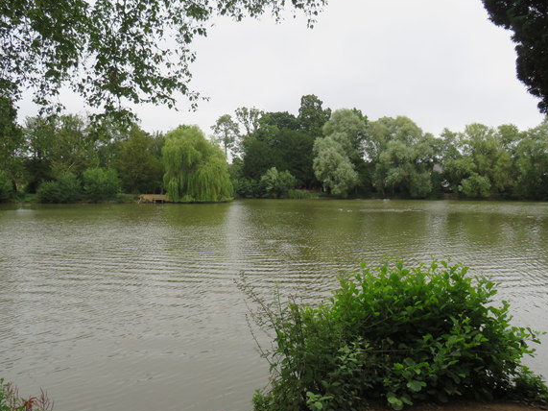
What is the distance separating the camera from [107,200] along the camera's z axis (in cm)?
5158

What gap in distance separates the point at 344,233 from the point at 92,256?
409 inches

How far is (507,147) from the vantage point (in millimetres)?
53809

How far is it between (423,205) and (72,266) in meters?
34.7

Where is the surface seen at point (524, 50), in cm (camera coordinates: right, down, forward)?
(307, -190, 490)

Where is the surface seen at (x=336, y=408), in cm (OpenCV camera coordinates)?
(47, 153, 305)

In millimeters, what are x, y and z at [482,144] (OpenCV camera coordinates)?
(27251, -7973, 52417)

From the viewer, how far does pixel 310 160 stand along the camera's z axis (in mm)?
62790

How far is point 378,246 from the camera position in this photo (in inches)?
577

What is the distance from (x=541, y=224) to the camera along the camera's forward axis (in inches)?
857

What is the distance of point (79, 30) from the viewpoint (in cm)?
515

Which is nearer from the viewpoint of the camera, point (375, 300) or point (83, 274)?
point (375, 300)

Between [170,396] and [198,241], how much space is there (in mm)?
12185

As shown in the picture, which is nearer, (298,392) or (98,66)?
(298,392)

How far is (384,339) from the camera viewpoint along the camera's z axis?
3377 mm

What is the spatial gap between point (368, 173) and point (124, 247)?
150ft

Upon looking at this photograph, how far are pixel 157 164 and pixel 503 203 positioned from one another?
144 ft

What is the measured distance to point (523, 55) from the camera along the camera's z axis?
194 inches

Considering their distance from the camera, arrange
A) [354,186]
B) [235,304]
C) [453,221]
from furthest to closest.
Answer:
[354,186], [453,221], [235,304]

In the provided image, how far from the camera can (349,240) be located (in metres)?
16.1

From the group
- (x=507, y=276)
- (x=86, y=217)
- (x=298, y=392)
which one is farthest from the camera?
(x=86, y=217)

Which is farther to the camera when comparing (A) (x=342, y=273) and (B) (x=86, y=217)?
(B) (x=86, y=217)

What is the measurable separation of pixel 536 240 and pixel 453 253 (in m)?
5.27
